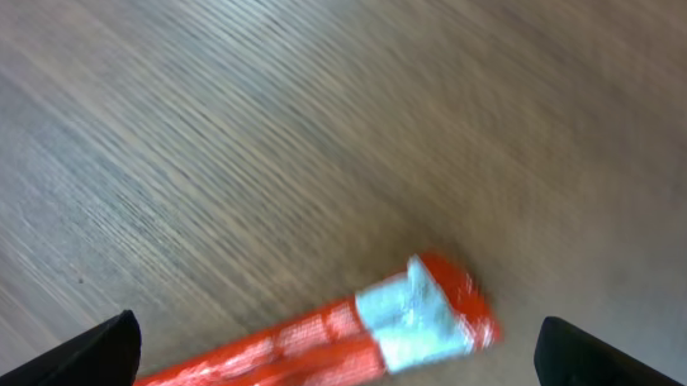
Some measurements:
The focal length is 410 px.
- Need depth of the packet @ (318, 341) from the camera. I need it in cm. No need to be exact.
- 14 centimetres
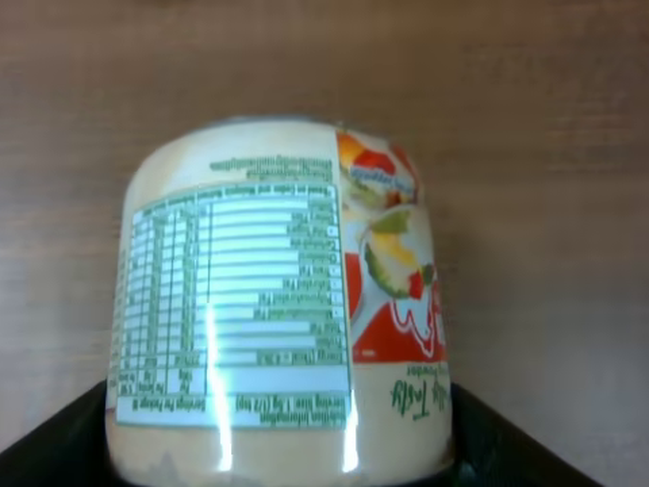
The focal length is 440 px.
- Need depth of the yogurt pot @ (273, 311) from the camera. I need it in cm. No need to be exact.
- 7 centimetres
